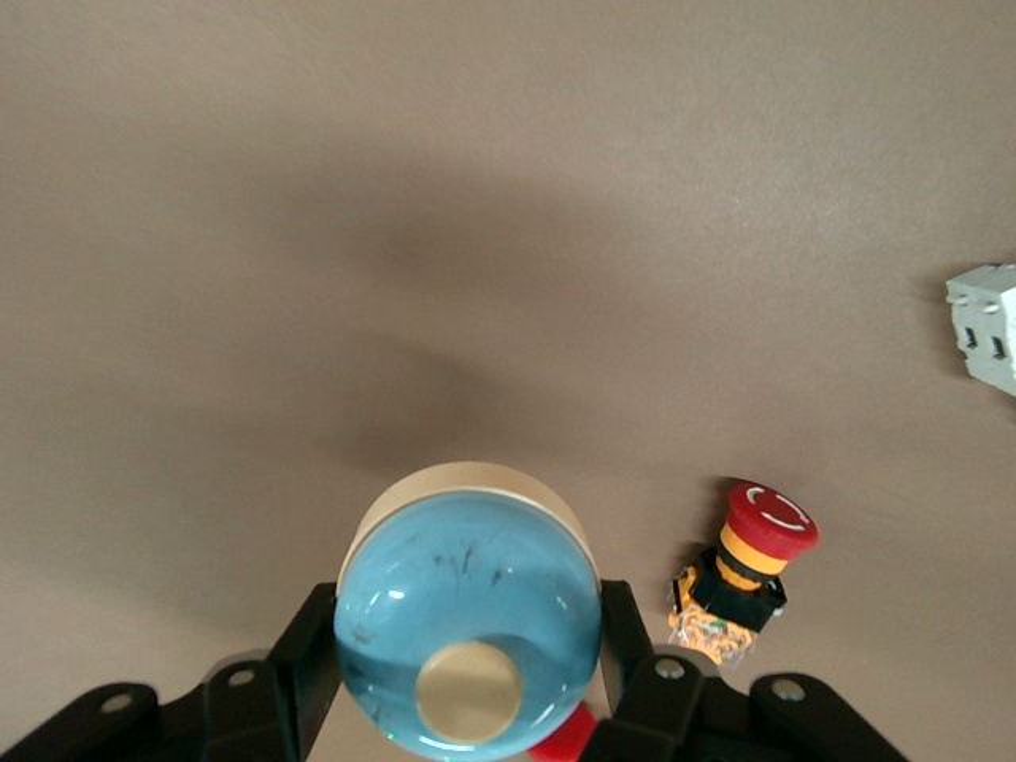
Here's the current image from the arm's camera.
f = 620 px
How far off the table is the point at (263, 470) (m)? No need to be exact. 0.00 m
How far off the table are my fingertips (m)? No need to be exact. 0.12 m
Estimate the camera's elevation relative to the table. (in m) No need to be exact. 0.26 m
